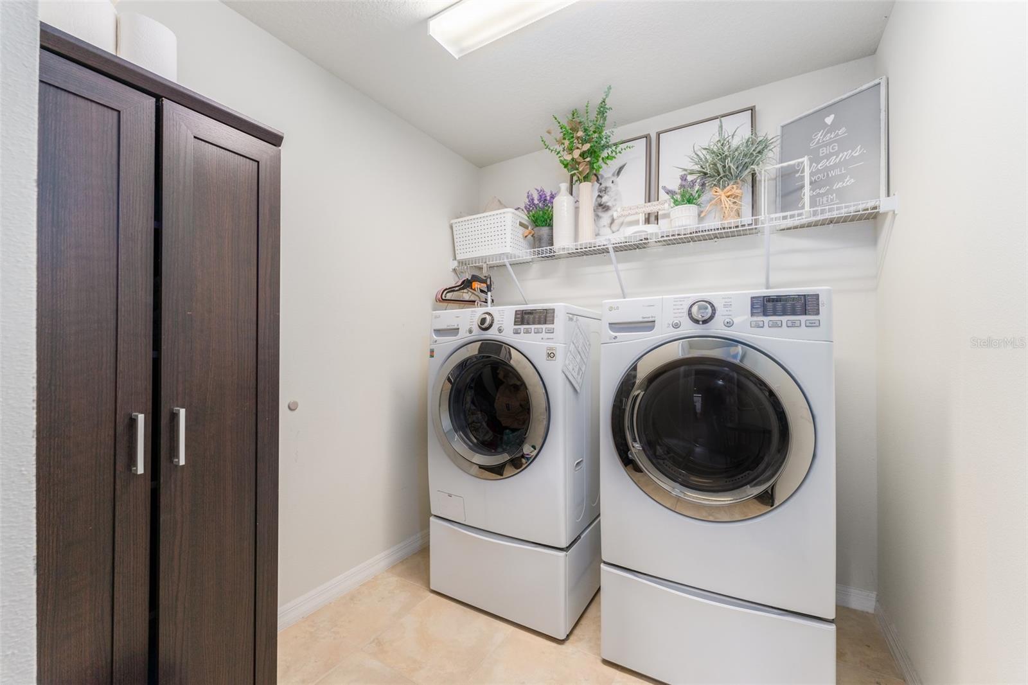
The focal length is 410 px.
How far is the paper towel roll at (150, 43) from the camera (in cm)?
105.0
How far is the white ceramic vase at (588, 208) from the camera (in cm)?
230.3
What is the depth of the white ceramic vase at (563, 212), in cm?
233.4
